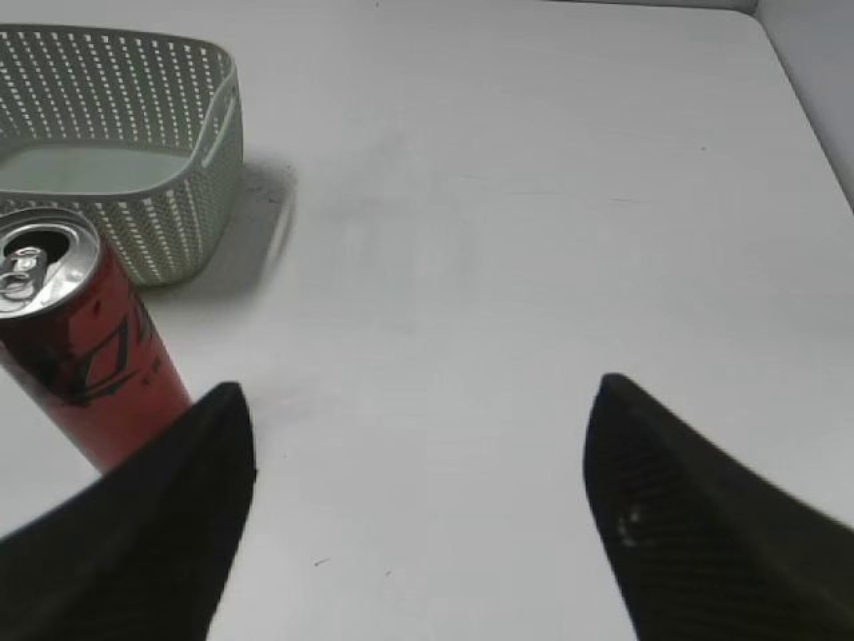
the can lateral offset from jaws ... Left: 12.2 centimetres.
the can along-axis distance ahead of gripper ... 11.4 centimetres.
